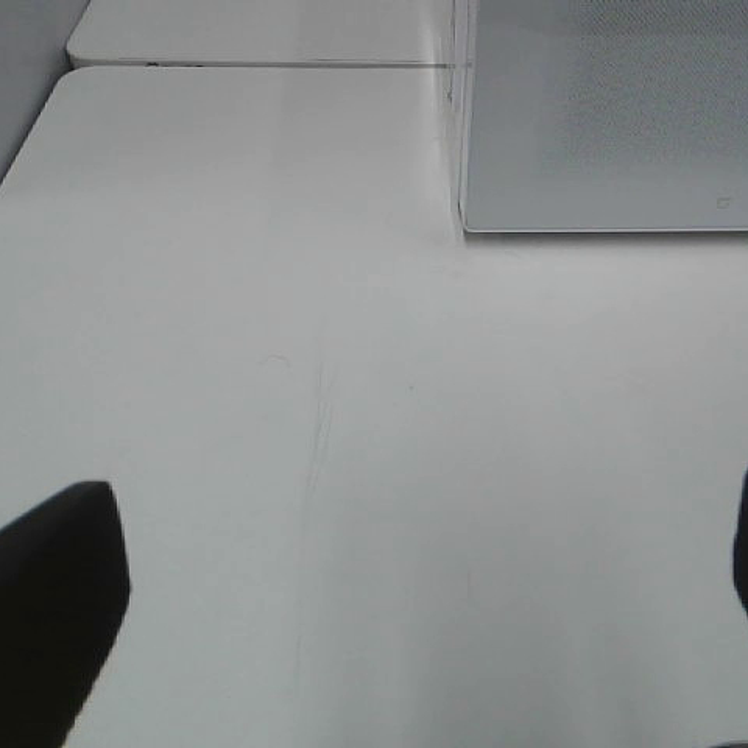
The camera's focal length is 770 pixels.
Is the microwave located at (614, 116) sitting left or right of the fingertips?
Right, that's it.
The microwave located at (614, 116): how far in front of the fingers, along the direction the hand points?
Estimated 15.3 in.
